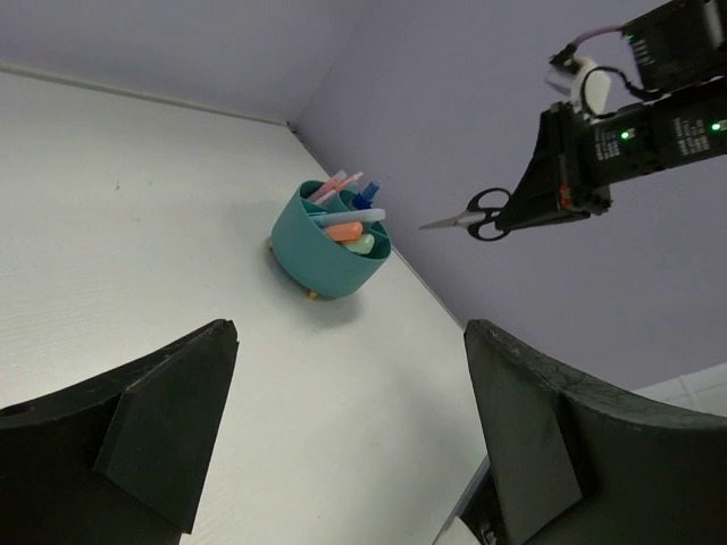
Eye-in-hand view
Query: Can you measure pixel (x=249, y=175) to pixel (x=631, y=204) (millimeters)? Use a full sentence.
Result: The vector from pixel (x=249, y=175) to pixel (x=631, y=204) has a length of 599 mm.
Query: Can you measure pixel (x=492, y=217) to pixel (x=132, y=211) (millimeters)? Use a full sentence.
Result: The vector from pixel (x=492, y=217) to pixel (x=132, y=211) has a length of 390 mm.
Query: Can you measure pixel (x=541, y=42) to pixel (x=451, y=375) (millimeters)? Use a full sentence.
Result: The vector from pixel (x=541, y=42) to pixel (x=451, y=375) has a length of 555 mm.
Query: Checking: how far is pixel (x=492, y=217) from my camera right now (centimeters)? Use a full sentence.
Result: Pixel (x=492, y=217) appears at a camera distance of 46.4 cm.
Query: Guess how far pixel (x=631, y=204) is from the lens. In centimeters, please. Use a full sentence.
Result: Relative to the camera, pixel (x=631, y=204) sits at a depth of 68.7 cm.
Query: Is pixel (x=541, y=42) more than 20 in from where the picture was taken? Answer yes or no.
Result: yes
